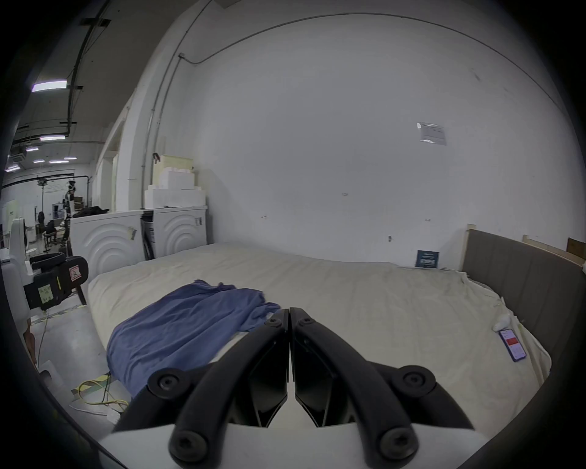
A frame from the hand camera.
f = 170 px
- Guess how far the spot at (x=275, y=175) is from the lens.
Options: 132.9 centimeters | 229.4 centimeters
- 132.9 centimeters
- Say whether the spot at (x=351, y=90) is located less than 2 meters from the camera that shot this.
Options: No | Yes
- Yes
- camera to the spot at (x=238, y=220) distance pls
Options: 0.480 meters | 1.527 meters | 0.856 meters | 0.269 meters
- 1.527 meters
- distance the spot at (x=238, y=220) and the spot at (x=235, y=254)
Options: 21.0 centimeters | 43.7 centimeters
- 43.7 centimeters
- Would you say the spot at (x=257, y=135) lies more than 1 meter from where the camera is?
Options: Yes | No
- Yes
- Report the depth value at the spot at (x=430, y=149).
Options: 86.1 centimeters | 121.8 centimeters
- 86.1 centimeters
